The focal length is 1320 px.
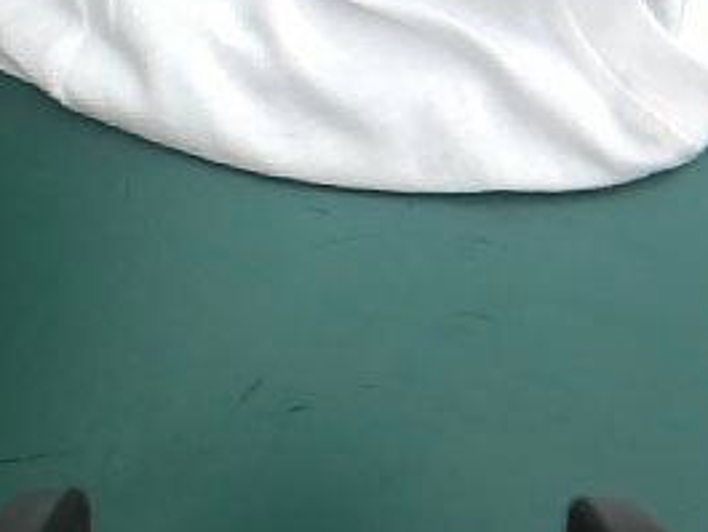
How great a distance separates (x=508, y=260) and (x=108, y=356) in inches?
4.52

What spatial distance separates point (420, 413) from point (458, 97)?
0.291 feet

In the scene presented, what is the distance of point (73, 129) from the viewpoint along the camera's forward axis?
372mm

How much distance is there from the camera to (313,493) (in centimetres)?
35.7

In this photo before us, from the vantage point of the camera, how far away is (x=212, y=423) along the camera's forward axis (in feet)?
1.177

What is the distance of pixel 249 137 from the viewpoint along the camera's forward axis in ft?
1.202

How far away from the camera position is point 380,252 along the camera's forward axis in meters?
0.370

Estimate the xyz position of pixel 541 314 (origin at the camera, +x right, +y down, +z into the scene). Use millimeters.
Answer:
(52, 13, 370)

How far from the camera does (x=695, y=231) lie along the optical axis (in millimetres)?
377

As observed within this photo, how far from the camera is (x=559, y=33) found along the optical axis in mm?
373

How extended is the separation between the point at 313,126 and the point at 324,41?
0.082 ft

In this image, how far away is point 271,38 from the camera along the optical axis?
0.369 metres

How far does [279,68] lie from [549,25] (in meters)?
0.077

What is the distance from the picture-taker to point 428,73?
37.1 centimetres

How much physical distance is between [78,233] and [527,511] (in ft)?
0.475

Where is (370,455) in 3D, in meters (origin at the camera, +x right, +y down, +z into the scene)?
(0.004, 0.052, 0.360)

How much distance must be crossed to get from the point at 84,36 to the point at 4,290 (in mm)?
74

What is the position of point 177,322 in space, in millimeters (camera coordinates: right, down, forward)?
(-49, 16, 363)
